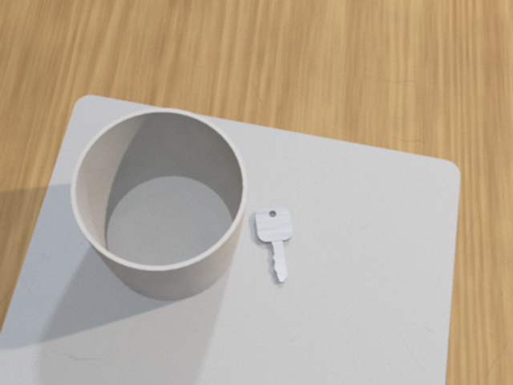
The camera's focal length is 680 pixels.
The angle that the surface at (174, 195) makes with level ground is 0 degrees.
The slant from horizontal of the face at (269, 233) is 0 degrees.
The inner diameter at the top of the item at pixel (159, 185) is 7.3cm.
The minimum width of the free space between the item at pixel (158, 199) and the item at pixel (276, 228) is 1.0cm.
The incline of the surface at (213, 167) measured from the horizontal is 87 degrees.
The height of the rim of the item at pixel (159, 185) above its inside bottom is 6.8cm.
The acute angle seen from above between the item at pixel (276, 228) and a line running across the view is 83 degrees.
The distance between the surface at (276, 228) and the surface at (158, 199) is 6.6cm.
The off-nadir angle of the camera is 22 degrees.
